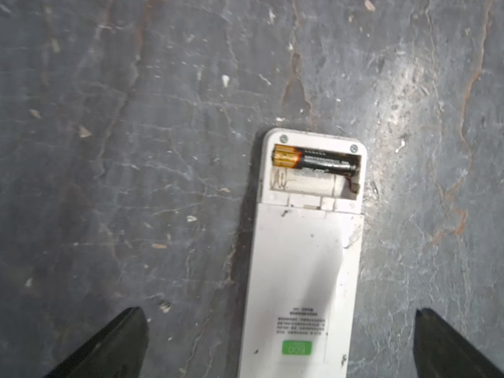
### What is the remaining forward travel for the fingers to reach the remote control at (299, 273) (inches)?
1.5

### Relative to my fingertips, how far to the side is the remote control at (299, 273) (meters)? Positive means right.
0.013

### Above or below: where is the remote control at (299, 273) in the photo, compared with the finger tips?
above

